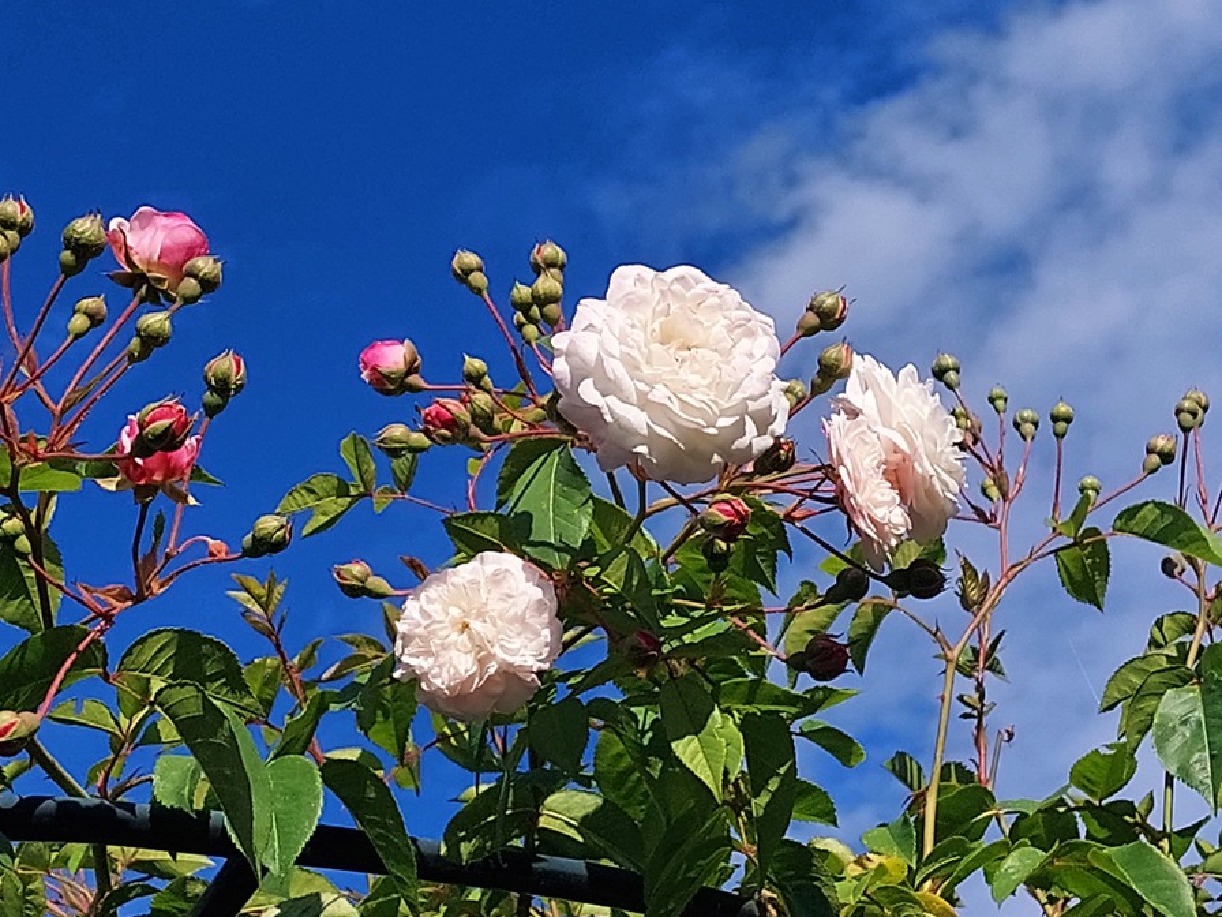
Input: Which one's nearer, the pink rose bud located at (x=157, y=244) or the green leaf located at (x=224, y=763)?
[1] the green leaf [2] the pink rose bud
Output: [1] the green leaf
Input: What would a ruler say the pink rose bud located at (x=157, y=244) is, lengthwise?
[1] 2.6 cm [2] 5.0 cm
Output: [1] 2.6 cm
